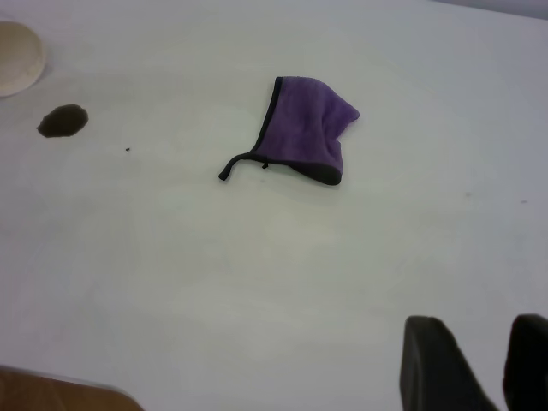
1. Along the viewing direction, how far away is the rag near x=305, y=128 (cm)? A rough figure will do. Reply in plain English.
Around 57 centimetres.
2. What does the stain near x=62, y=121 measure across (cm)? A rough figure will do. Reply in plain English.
Just about 5 centimetres.
